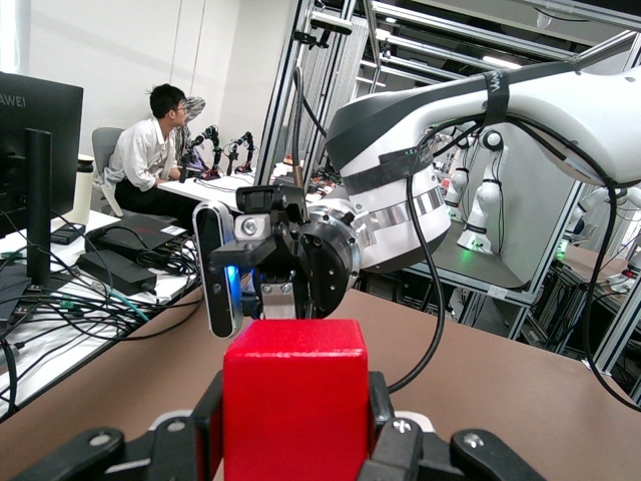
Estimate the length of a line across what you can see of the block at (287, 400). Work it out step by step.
Actual size ~ 4.9 cm
Edges: (222, 400), (369, 400)
Apparent size = 369 - 222 = 147 px
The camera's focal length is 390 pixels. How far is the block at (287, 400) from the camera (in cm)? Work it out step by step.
Depth = focal length * actual size / apparent size = 390 * 4.9 / 147 = 13.0 cm
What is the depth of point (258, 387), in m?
0.127
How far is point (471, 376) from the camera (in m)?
0.956
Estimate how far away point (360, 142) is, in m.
0.391
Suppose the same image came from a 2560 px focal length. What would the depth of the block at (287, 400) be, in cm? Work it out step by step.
Depth = focal length * actual size / apparent size = 2560 * 4.9 / 147 = 85.3 cm
